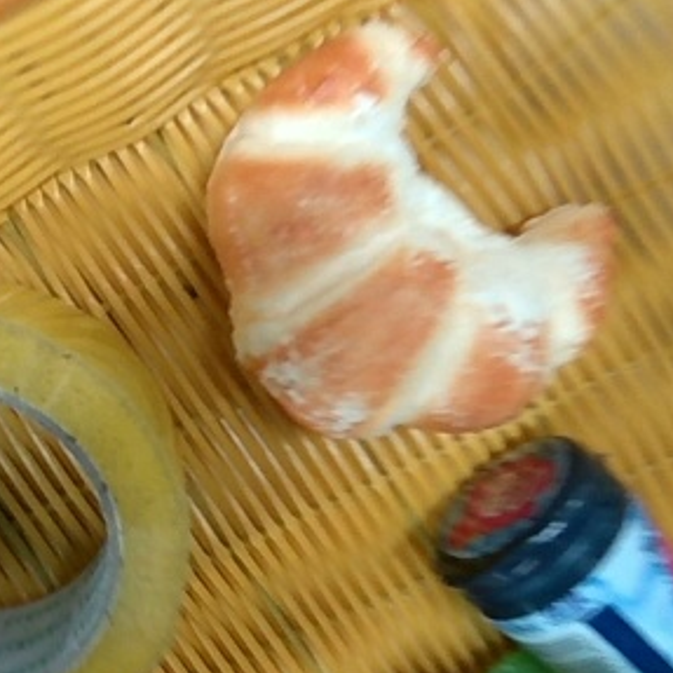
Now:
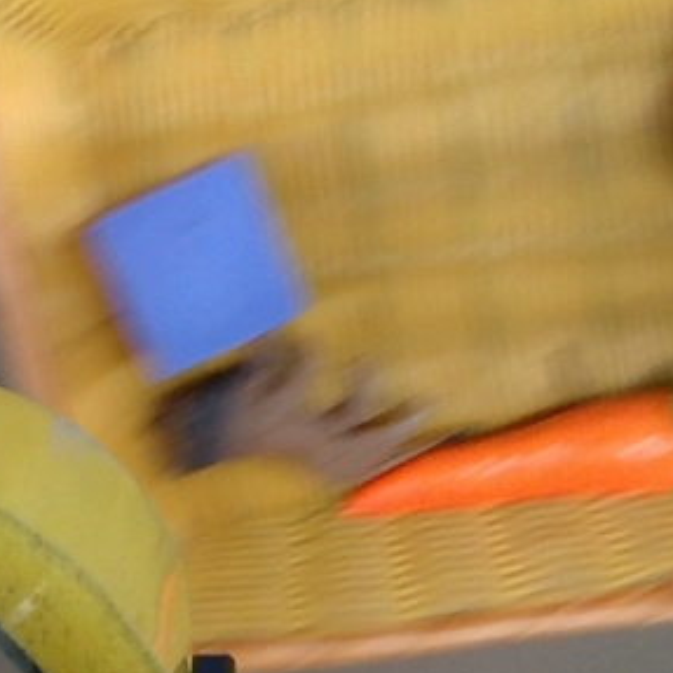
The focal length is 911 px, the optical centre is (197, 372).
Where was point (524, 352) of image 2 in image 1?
out of view
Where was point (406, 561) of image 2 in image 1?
out of view
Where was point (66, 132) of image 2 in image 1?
out of view
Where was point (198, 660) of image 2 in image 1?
on the gripper
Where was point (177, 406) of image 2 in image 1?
out of view
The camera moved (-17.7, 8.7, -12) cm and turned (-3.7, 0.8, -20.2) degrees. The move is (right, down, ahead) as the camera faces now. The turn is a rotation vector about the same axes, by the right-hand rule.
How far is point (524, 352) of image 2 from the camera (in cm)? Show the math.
Same point in image 1: out of view, so can't triangulate
Depth ~ 39.0 cm
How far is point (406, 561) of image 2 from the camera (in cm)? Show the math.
Same point in image 1: out of view, so can't triangulate
Depth ~ 38.4 cm
